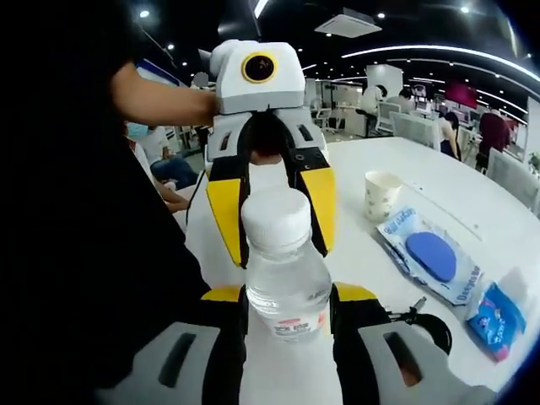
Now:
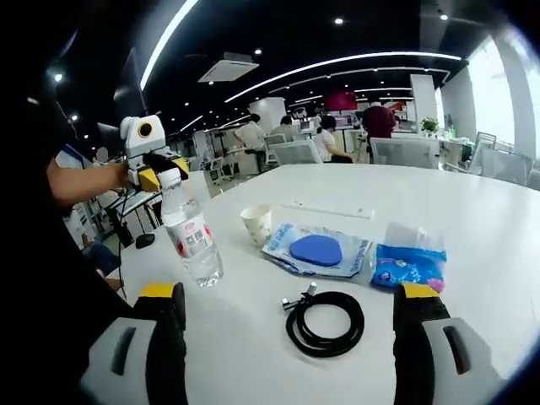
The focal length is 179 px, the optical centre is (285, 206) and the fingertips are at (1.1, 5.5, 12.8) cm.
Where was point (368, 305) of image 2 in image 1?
[455, 350]
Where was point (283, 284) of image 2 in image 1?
[388, 281]
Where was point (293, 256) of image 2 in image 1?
[408, 250]
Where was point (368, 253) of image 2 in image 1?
[479, 285]
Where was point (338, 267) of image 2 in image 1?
[448, 287]
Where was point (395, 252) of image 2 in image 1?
[500, 299]
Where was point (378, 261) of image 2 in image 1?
[483, 301]
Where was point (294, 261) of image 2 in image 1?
[408, 257]
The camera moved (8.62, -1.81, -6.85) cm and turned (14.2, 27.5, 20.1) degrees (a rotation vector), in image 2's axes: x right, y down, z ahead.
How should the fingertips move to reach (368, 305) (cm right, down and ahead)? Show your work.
Match in image 1: (455, 350)
Lens distortion: too large to triangulate
Estimated depth ~ 22.6 cm
Right of the camera ~ 13.0 cm
Down from the camera ~ 15.6 cm
Offset = (right, down, depth) - fingertips = (13.0, 15.6, 22.6) - (1.1, 5.5, 12.8) = (11.9, 10.1, 9.8) cm
Between the fingers? no
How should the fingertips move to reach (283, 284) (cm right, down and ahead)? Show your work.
Match in image 1: (388, 281)
Lens distortion: too large to triangulate
Estimated depth ~ 30.8 cm
Right of the camera ~ -0.4 cm
Down from the camera ~ 14.5 cm
Offset = (right, down, depth) - fingertips = (-0.4, 14.5, 30.8) - (1.1, 5.5, 12.8) = (-1.5, 9.0, 18.0) cm
Between the fingers? no
